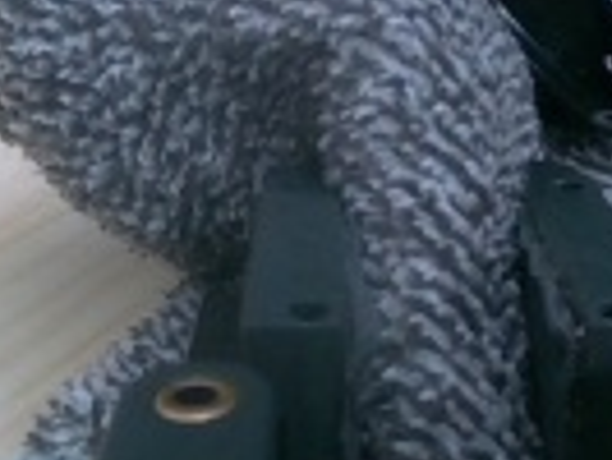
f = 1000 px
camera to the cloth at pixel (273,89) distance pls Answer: Maybe 9.2 cm.
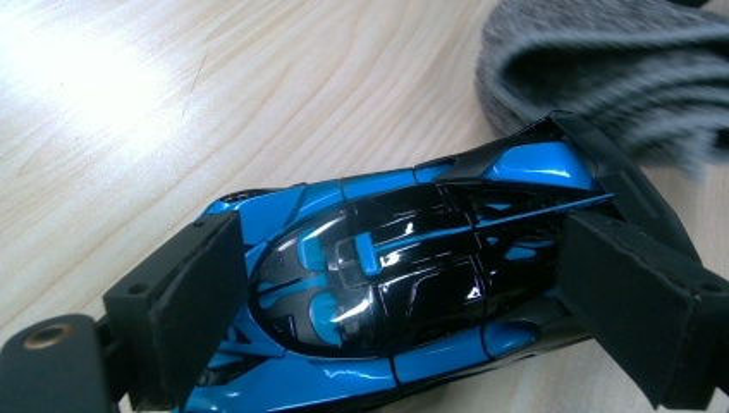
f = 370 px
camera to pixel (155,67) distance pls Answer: Maybe 17.8 cm.
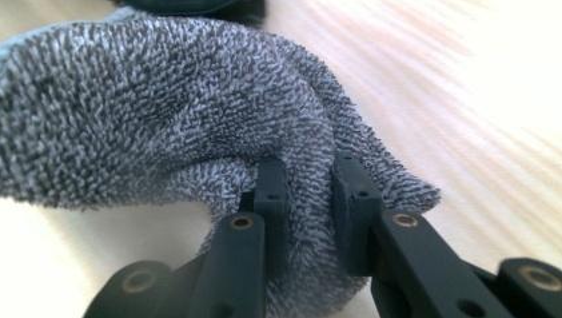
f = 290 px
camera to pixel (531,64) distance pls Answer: Maybe 14.3 cm.
